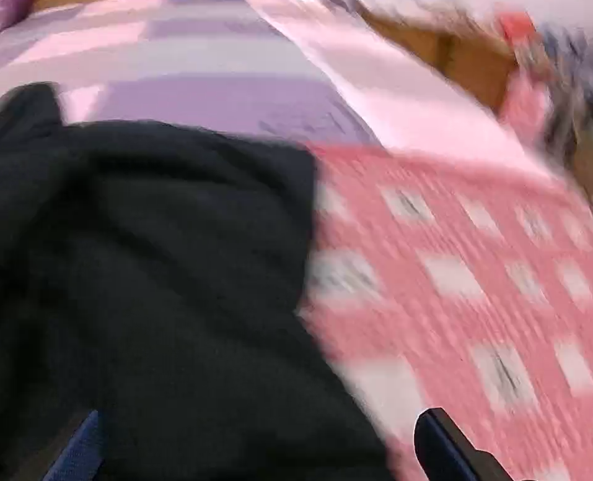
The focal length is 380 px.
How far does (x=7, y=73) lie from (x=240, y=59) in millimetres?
508

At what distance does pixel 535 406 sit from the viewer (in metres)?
0.177

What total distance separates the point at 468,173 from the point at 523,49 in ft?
6.303

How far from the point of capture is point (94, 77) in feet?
1.657

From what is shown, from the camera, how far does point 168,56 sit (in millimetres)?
589

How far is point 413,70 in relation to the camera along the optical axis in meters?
0.737

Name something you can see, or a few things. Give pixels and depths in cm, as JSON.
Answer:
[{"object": "bed cover", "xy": [524, 286], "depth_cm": 25.9}]

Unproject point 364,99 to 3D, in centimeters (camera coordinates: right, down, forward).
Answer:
(9.6, -20.0, 50.8)

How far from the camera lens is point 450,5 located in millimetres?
1620

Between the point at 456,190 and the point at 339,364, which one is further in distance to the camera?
the point at 456,190

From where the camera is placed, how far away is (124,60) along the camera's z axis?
574 millimetres

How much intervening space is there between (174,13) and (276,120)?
0.871 meters

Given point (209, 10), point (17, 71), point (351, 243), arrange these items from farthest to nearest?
point (209, 10), point (17, 71), point (351, 243)

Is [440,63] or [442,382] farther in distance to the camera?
[440,63]

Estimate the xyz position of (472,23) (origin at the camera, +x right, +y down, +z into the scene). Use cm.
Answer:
(86.5, -110.0, 152.6)

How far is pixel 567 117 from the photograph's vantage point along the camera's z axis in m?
1.745

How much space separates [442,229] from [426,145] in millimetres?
172

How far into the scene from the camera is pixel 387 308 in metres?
0.216
